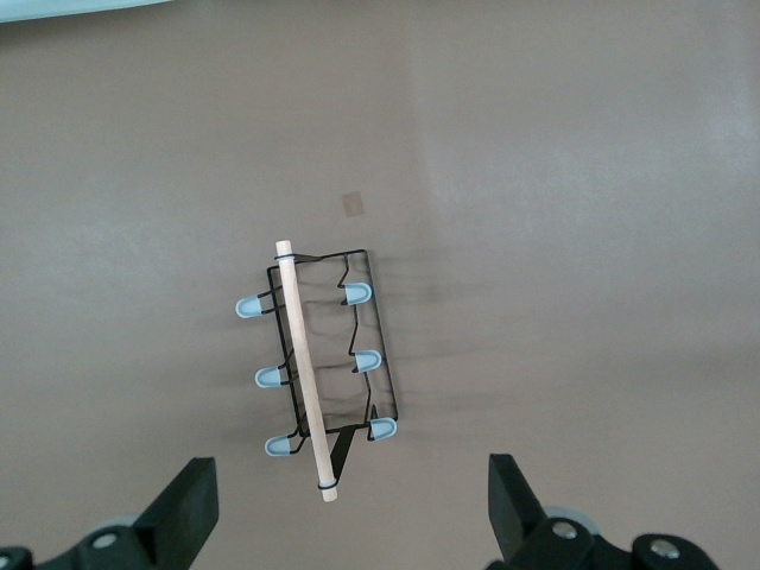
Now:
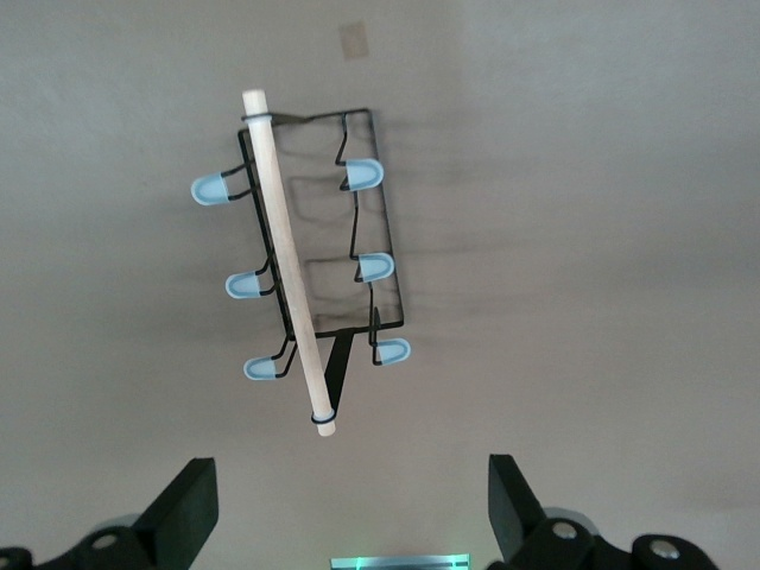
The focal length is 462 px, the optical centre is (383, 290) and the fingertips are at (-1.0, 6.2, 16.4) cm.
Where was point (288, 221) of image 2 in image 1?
[304, 326]
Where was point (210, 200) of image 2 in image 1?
[248, 314]
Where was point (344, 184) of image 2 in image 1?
[344, 301]
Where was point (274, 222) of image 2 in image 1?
[294, 327]
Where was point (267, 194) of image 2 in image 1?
[289, 306]
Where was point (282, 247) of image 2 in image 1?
[298, 345]
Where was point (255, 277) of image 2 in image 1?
[278, 370]
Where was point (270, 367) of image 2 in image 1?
[285, 445]
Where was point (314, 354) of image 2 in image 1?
[320, 429]
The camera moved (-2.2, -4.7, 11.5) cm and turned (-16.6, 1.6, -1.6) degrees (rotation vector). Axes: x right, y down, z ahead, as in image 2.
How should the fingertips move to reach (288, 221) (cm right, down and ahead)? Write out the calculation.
In image 1: (304, 326)
Lens distortion: small
Without the rotation = (304, 326) rotated by (16.6, -1.6, 1.6) degrees = (290, 188)
Disparity in y = 188 - 221 = -33 px
Pixels from centre = 188 - 290 = -102 px
Depth = (focal length × move down - pixels from centre × move ahead) / disparity = (462 × (-4.7) - (-102) × 11.5) / (-33) = (-2171.4 - (-1173)) / (-33) = -998.4 / (-33) = 30.3 cm
Right of the camera = (x - centre x) × depth / focal length = (288 - 383) × 30.3 / 462 = -6.2 cm
Down from the camera = (y - centre y) × depth / focal length = (221 - 290) × 30.3 / 462 = -4.5 cm
Offset = (right, down, depth) - fingertips = (-6.2, -4.5, 30.3) - (-1.0, 6.2, 16.4) = (-5.2, -10.7, 13.9) cm
Is that point where the fingertips would close? no
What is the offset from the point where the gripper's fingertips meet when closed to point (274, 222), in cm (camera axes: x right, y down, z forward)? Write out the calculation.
In image 1: (294, 327)
Lens distortion: small
Without the rotation = (294, 327) rotated by (16.6, -1.6, 1.6) degrees = (279, 189)
Disparity in y = 189 - 222 = -33 px
Pixels from centre = 189 - 290 = -101 px
Depth = (focal length × move down - pixels from centre × move ahead) / disparity = (462 × (-4.7) - (-101) × 11.5) / (-33) = (-2171.4 - (-1161.5)) / (-33) = -1009.9 / (-33) = 30.6 cm
Right of the camera = (x - centre x) × depth / focal length = (274 - 383) × 30.6 / 462 = -7.2 cm
Down from the camera = (y - centre y) × depth / focal length = (222 - 290) × 30.6 / 462 = -4.5 cm
Offset = (right, down, depth) - fingertips = (-7.2, -4.5, 30.6) - (-1.0, 6.2, 16.4) = (-6.2, -10.7, 14.2) cm
Is that point where the fingertips would close? no
